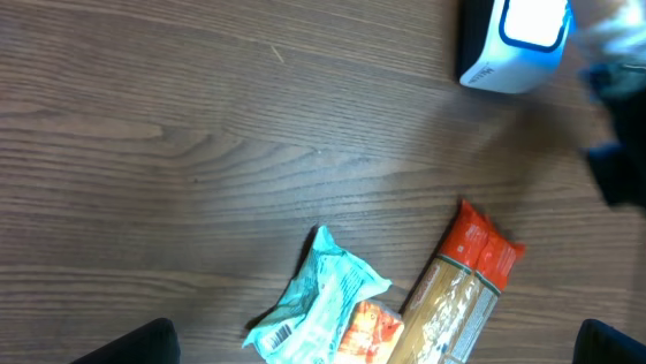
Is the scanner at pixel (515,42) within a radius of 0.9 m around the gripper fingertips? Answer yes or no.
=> yes
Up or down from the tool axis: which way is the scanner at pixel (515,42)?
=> up
